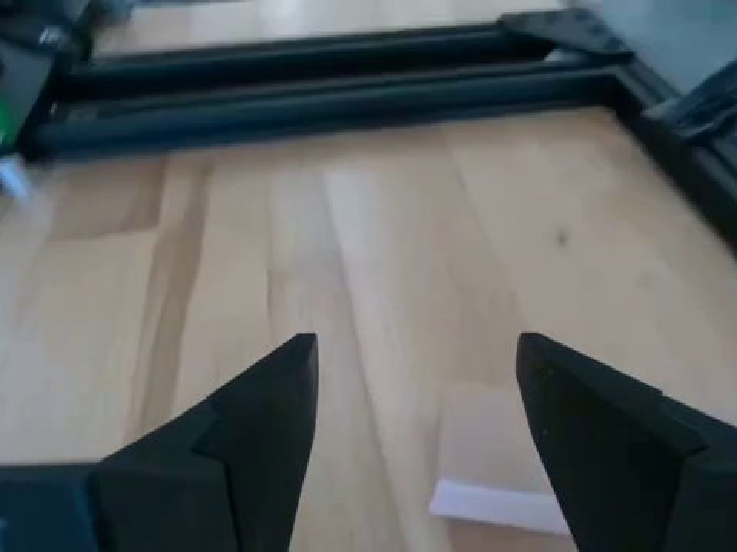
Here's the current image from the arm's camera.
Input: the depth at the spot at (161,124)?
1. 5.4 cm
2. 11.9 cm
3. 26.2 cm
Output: 3
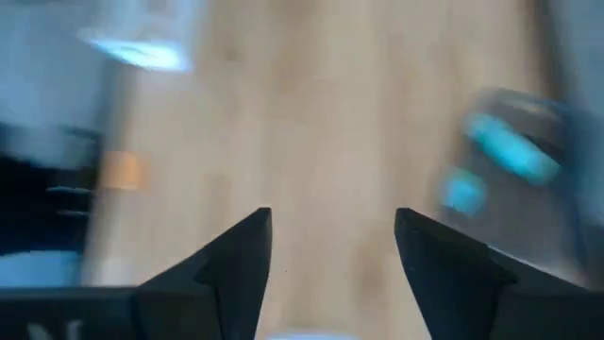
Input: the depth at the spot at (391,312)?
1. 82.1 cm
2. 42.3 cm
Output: 2
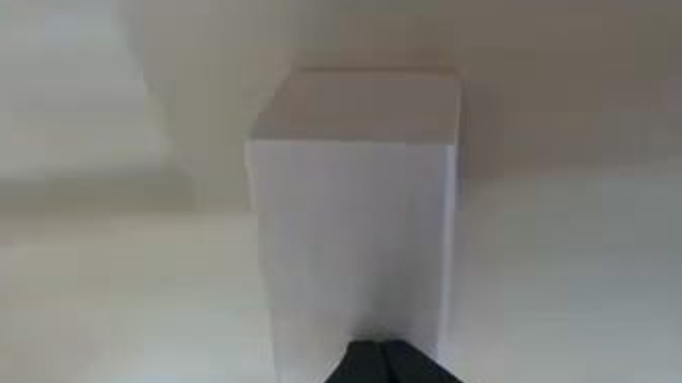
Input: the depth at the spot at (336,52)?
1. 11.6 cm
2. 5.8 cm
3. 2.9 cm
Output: 1
